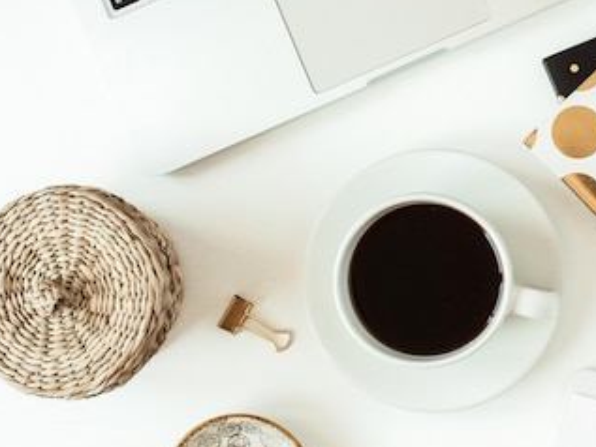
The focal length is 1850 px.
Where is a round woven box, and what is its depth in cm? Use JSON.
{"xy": [68, 292], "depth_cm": 95.1}
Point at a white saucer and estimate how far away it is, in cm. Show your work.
Position in the image: (523, 254)
Edge pixels: (425, 410), (450, 153)
Size in the image = sqrt((450 - 425)**2 + (410 - 153)**2) = 258 px
Actual size ~ 14.0 cm
Distance from the camera = focal length * actual size / size in the image = 1850 * 14.0 / 258 = 100.4 cm
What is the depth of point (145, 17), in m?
0.996
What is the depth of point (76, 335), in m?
0.951
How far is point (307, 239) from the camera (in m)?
1.016
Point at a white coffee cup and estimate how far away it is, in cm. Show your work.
Position in the image: (429, 282)
Edge pixels: (335, 267), (557, 299)
Size in the image = sqrt((557 - 335)**2 + (299 - 267)**2) = 224 px
Actual size ~ 11.8 cm
Distance from the camera = focal length * actual size / size in the image = 1850 * 11.8 / 224 = 97.5 cm
